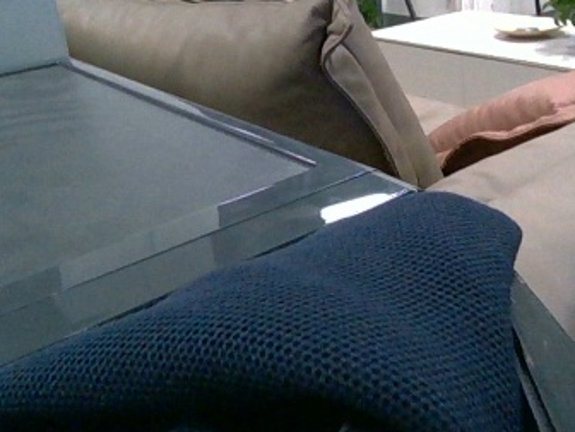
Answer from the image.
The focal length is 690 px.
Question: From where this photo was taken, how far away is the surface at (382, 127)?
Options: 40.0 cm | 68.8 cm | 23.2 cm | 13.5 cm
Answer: 68.8 cm

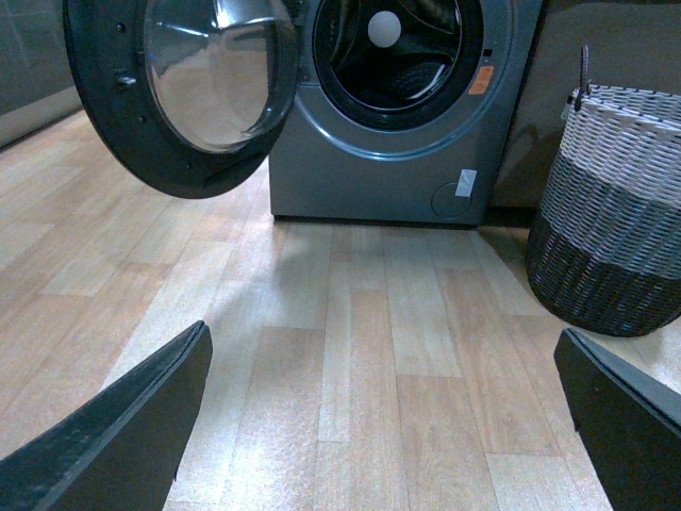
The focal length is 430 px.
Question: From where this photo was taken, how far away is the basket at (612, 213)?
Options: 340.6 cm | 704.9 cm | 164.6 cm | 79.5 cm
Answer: 79.5 cm

